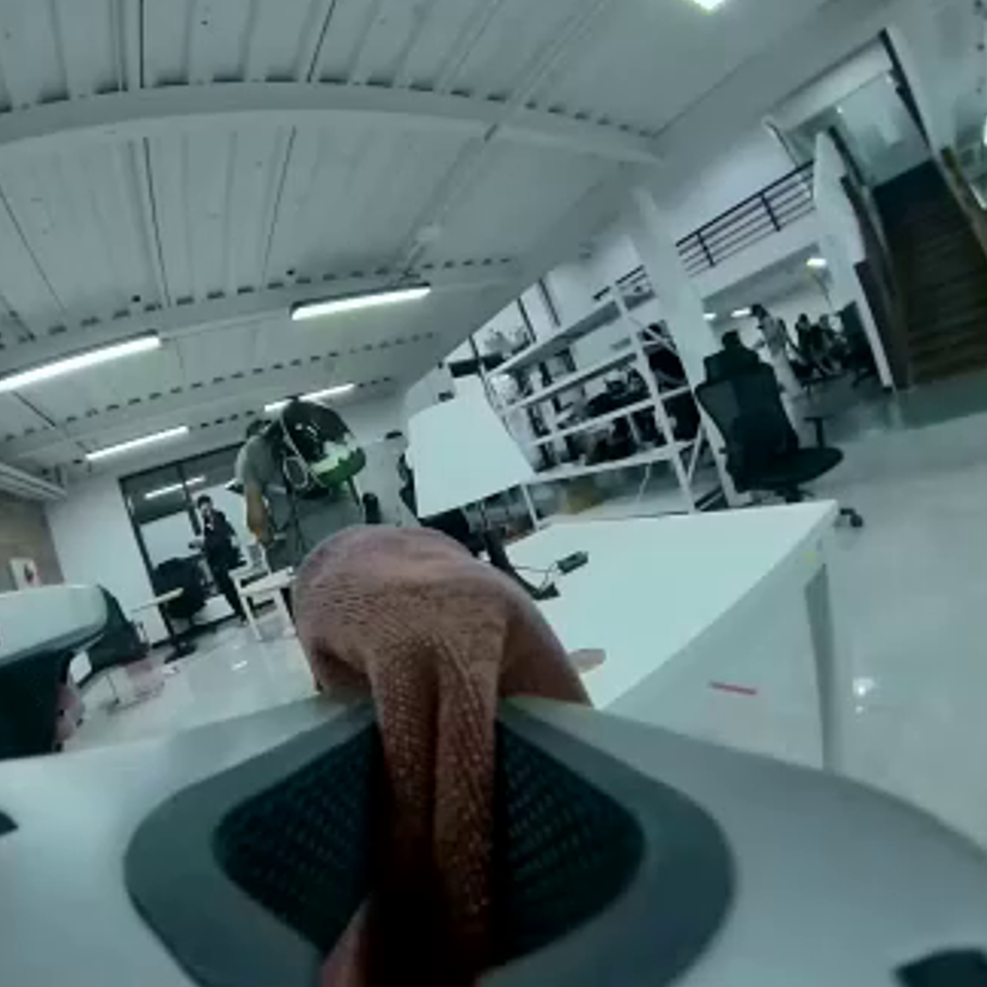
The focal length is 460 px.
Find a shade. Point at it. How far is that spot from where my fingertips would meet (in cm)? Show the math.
Where the fingertips would meet: pixel (404, 682), depth ≈ 10.7 cm
Shade: pixel (464, 455), depth ≈ 74.8 cm
Forward = object depth − fingertip depth = 74.8 − 10.7 = 64.1 cm
Right of the fingertips ≈ 5.8 cm
Down from the fingertips ≈ -6.9 cm
Straight-line distance = √(forward² + right² + down²) = √(64.1² + 5.8² + (-6.9)²) = 64.7 cm
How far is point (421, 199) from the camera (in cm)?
303.2
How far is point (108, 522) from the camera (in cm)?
469.1
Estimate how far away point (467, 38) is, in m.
1.713
